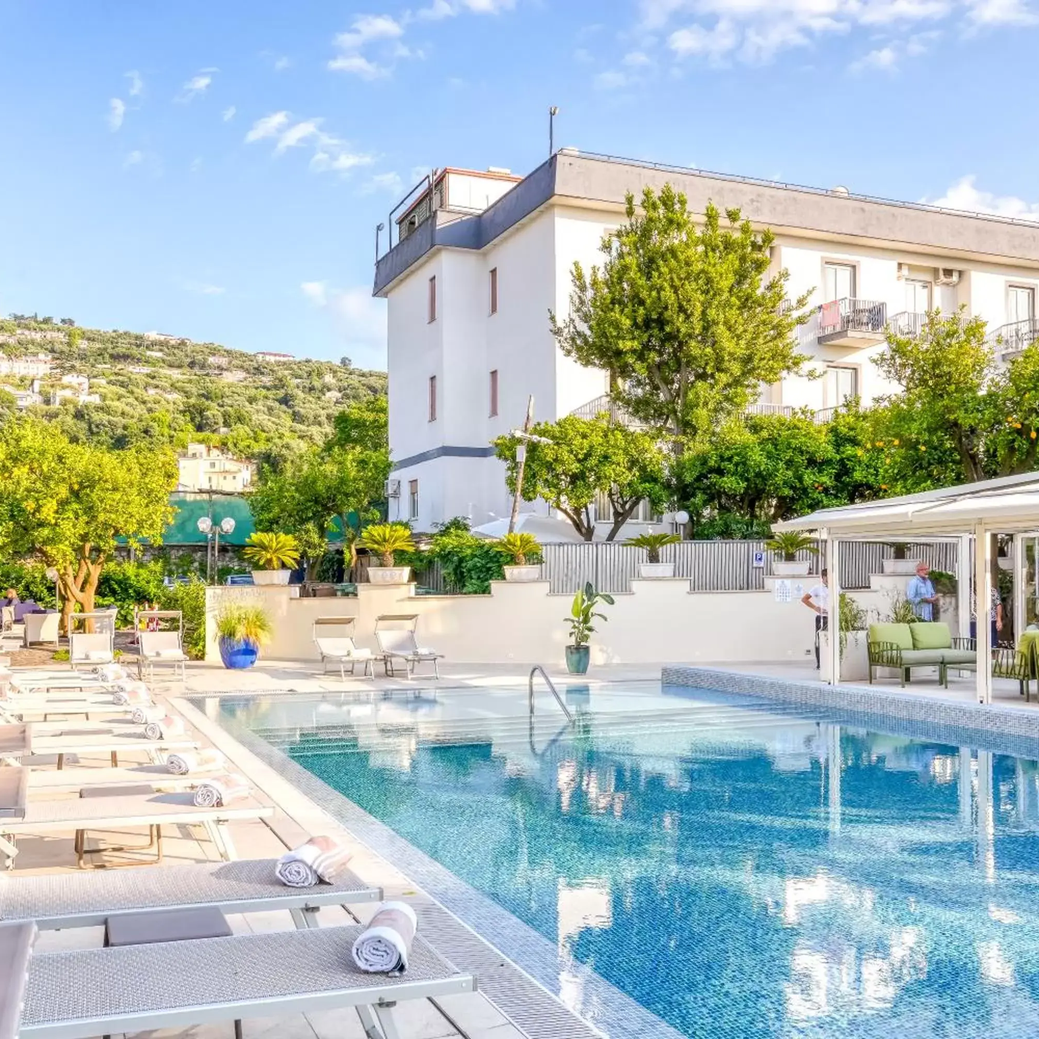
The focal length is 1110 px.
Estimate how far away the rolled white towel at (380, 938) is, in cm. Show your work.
Endpoints: (384, 901), (384, 973)
Physical size ≈ 21.0 cm
Size in the image = 973 - 901 = 72 px
Depth = focal length * physical size / size in the image = 1110 * 21.0 / 72 = 323.8 cm
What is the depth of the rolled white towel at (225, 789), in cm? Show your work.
Endpoints: (193, 801), (248, 785)
Physical size ≈ 30.2 cm
Size in the image = sqrt((248 - 193)^2 + (801 - 785)^2) = 57 px
Depth = focal length * physical size / size in the image = 1110 * 30.2 / 57 = 588.1 cm
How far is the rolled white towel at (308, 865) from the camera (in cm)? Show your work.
Endpoints: (282, 883), (341, 846)
Physical size ≈ 26.9 cm
Size in the image = sqrt((341 - 282)^2 + (883 - 846)^2) = 70 px
Depth = focal length * physical size / size in the image = 1110 * 26.9 / 70 = 426.6 cm
